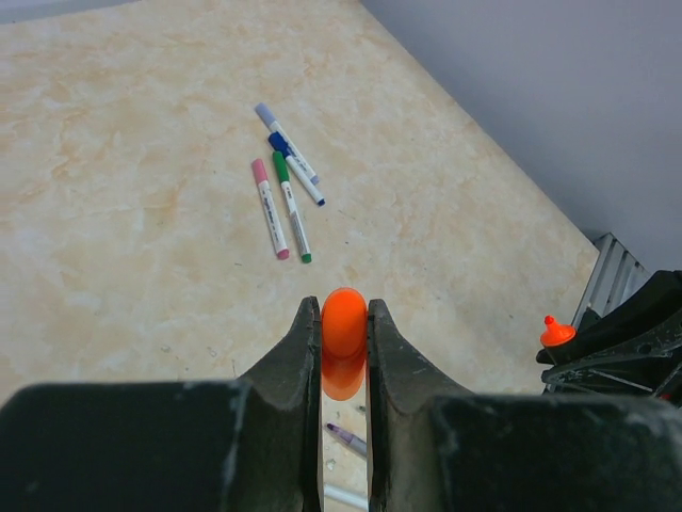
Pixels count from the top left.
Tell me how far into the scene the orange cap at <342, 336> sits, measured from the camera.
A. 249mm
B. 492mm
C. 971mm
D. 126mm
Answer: D
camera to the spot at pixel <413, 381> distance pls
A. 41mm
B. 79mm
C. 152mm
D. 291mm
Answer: B
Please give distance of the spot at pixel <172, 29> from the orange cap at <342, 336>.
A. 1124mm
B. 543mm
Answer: B
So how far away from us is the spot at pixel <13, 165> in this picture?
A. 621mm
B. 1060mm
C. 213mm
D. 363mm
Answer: D
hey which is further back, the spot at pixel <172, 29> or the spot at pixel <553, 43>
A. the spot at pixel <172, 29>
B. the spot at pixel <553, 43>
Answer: B
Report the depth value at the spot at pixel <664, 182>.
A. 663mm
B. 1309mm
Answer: A
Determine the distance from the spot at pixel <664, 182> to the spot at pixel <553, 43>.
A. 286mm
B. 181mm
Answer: A
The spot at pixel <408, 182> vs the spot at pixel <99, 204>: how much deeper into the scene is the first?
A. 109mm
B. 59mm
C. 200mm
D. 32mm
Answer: C
